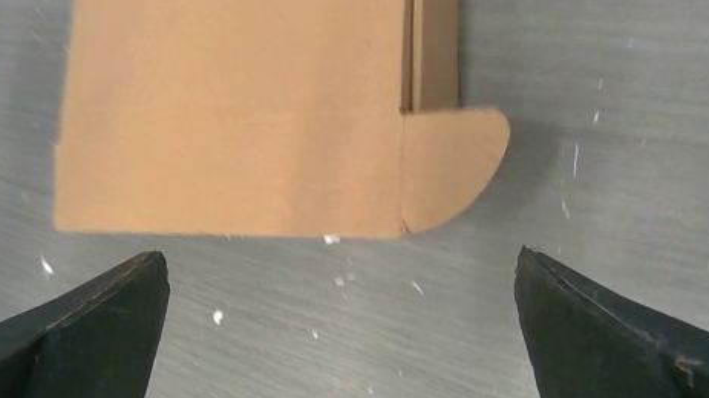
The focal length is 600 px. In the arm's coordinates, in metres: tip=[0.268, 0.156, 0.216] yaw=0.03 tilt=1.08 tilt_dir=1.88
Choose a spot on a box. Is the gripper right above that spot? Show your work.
Box: pixel (245, 74)
Where the gripper would land: (511, 266)
Offset right in the picture ~ -0.124 m
Offset up in the picture ~ 0.105 m
Picture right, in the arm's axes = (cos(yaw), sin(yaw)) = (cos(0.03), sin(0.03)) = (1.000, 0.030)
Picture up, in the arm's axes = (-sin(yaw), cos(yaw)) = (-0.030, 1.000)
Move = offset right * picture right + offset up * picture up = -0.124 * (1.000, 0.030) + 0.105 * (-0.030, 1.000) = (-0.127, 0.101) m
Target = tip + move = (0.268, 0.156) + (-0.127, 0.101) = (0.141, 0.257) m
Distance to move = sqrt((-0.127)**2 + 0.101**2) = 0.162 m
Lined up (within 0.02 m)? 0.162 >= 0.02, so no
